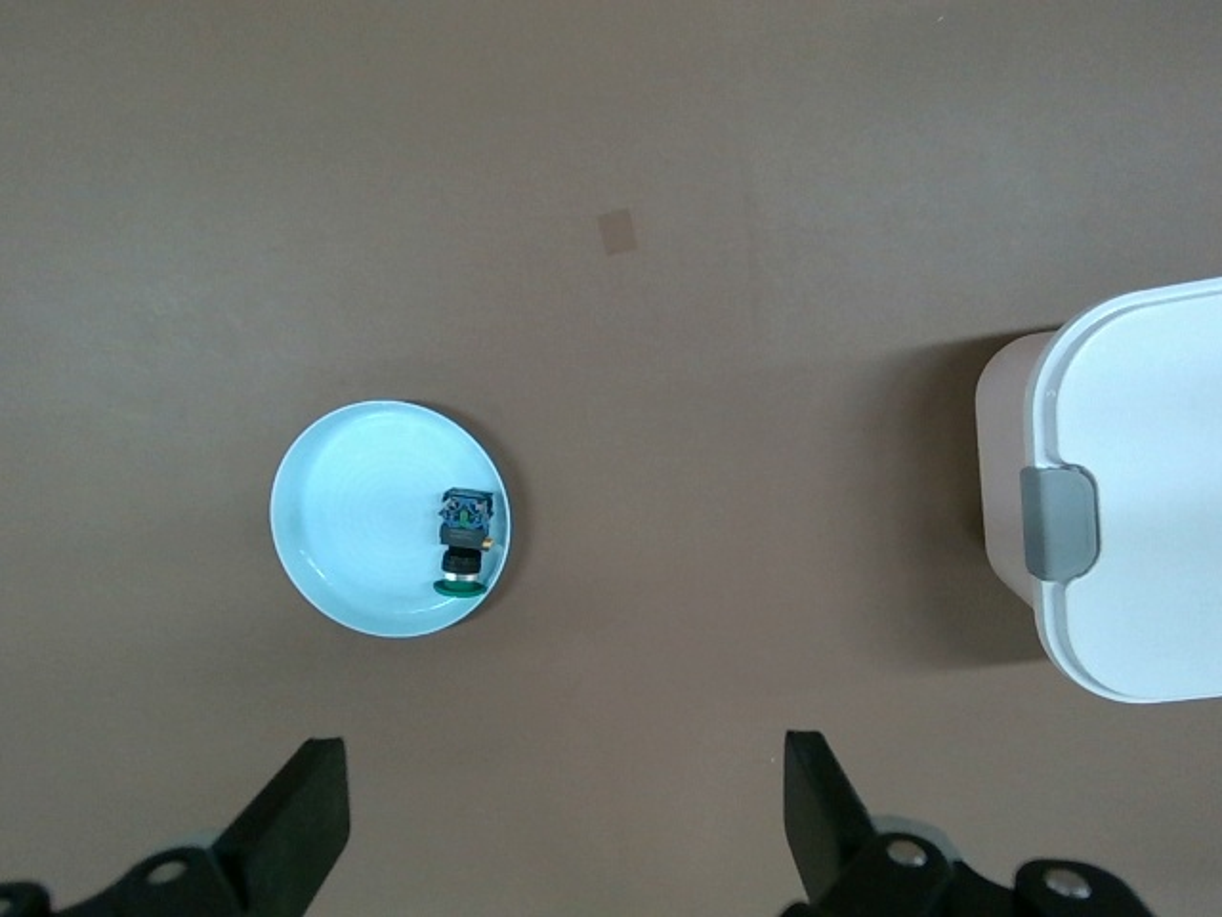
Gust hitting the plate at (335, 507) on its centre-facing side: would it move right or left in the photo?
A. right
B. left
B.
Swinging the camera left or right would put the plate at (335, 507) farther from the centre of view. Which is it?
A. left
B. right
B.
